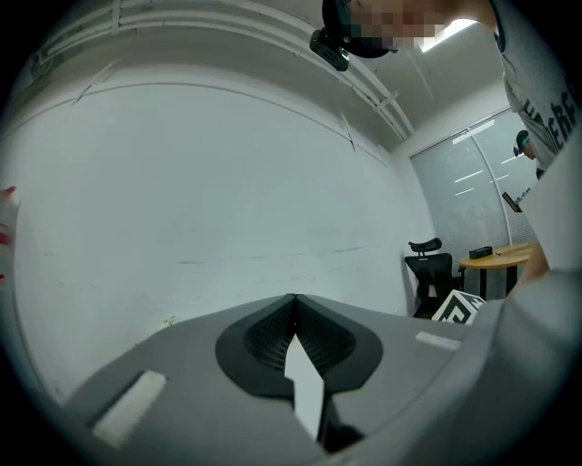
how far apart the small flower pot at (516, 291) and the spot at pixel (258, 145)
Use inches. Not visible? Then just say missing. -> missing
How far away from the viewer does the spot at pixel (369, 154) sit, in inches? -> 52.8 inches.
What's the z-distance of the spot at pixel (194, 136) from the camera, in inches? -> 19.0 inches or so.
